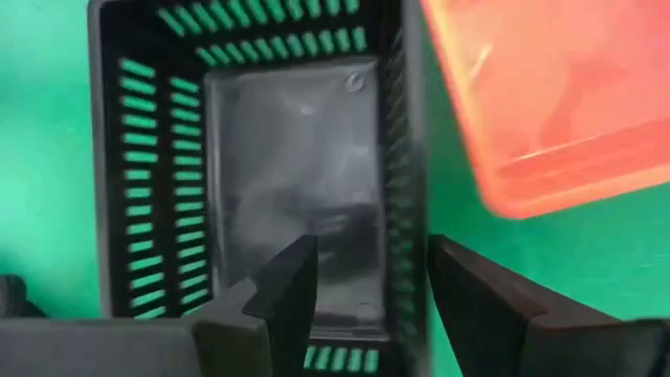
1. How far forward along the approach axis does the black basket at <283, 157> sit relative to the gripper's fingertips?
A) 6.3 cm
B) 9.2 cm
A) 6.3 cm
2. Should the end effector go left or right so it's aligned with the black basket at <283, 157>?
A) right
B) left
B) left
